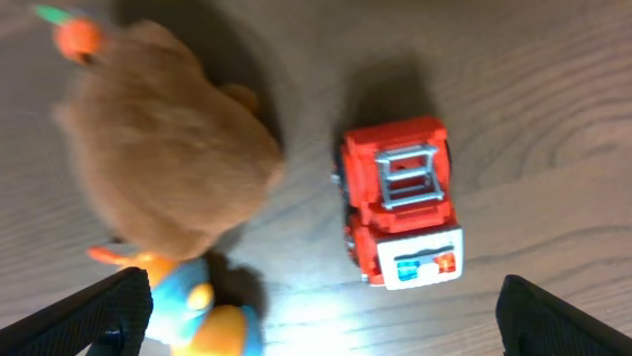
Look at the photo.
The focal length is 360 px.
More than 0.082 meters between the camera and the surface at (x=221, y=187)?
1. Yes
2. No
=> 1. Yes
Depth reading at the surface at (x=156, y=48)?
1. 0.336 meters
2. 0.164 meters
3. 0.080 meters
=> 2. 0.164 meters
Compare the depth of the surface at (x=172, y=37) and the surface at (x=17, y=306). Which is farther?
1. the surface at (x=172, y=37)
2. the surface at (x=17, y=306)
=> 2. the surface at (x=17, y=306)
what is distance of the surface at (x=523, y=54) to the camera
1. 0.215 meters
2. 0.393 meters
=> 1. 0.215 meters
Camera distance of the surface at (x=621, y=321)?
1. 0.435 meters
2. 0.257 meters
=> 2. 0.257 meters
Depth reading at the surface at (x=234, y=148)?
1. 0.114 meters
2. 0.164 meters
3. 0.236 meters
=> 2. 0.164 meters
